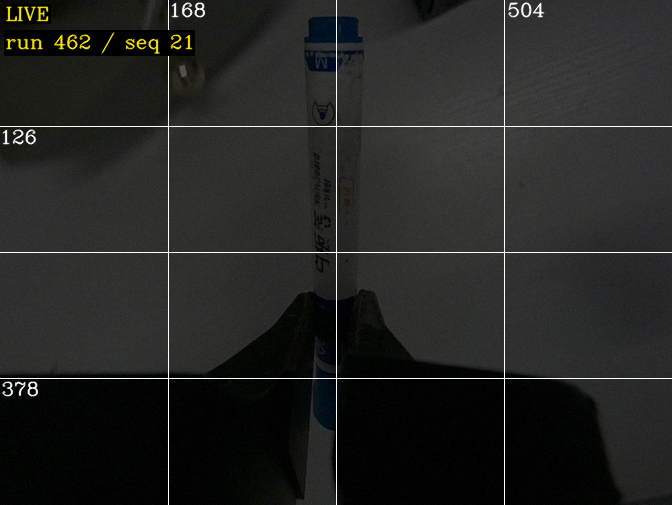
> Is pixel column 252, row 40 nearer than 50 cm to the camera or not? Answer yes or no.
Yes
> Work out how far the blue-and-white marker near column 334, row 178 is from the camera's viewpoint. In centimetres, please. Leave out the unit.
11.6
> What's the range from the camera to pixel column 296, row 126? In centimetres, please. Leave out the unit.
29.1
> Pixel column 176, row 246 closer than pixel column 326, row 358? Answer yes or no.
No
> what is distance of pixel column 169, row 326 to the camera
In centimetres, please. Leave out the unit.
33.5
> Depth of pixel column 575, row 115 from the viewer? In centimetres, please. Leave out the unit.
27.0
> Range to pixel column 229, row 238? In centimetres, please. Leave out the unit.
31.4
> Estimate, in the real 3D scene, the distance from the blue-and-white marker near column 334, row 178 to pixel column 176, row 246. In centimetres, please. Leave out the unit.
24.0
